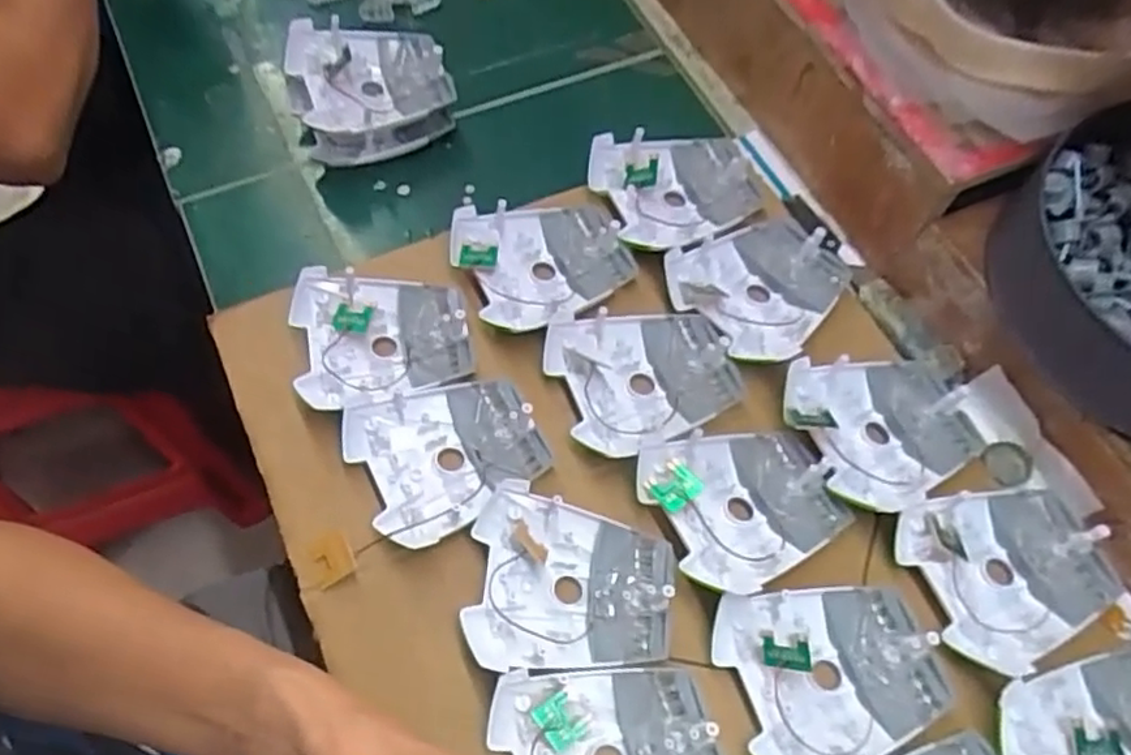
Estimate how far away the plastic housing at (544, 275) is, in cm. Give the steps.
Edge pixels: (452, 265), (637, 265)
Real size ~ 12.2 cm
Size in pixels = 637 - 452 = 185 px
Focal length ~ 780 px
Depth = focal length * real size / size in pixels = 780 * 12.2 / 185 = 51.4 cm
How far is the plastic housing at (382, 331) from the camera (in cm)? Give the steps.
Edge pixels: (289, 325), (468, 325)
Real size ~ 11.2 cm
Size in pixels = 468 - 289 = 179 px
Depth = focal length * real size / size in pixels = 780 * 11.2 / 179 = 48.8 cm
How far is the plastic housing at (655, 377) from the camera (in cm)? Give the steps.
Edge pixels: (545, 375), (740, 375)
Real size ~ 12.0 cm
Size in pixels = 740 - 545 = 195 px
Depth = focal length * real size / size in pixels = 780 * 12.0 / 195 = 48.0 cm
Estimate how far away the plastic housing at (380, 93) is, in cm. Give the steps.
Edge pixels: (287, 92), (457, 92)
Real size ~ 12.3 cm
Size in pixels = 457 - 287 = 170 px
Depth = focal length * real size / size in pixels = 780 * 12.3 / 170 = 56.4 cm
